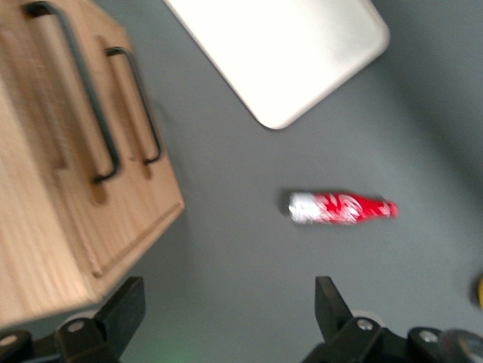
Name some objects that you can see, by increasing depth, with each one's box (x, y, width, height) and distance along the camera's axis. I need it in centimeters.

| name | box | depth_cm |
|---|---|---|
| wooden cabinet | [0, 0, 184, 326] | 27.7 |
| white rectangular tray | [165, 0, 224, 129] | 51.8 |
| red soda bottle | [289, 192, 109, 33] | 52.3 |

